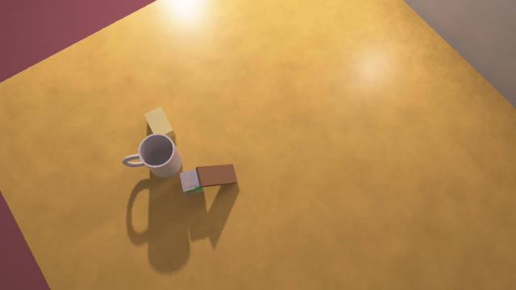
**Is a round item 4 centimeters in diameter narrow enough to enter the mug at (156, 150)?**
yes

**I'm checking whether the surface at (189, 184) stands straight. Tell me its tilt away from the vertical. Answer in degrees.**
89

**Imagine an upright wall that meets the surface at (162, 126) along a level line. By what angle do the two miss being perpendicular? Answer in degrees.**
0

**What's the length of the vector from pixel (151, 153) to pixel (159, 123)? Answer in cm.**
7

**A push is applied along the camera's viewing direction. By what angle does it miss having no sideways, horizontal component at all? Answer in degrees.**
19

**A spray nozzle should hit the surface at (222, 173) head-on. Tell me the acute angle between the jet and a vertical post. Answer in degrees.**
32

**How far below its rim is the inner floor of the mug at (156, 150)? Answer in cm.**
8

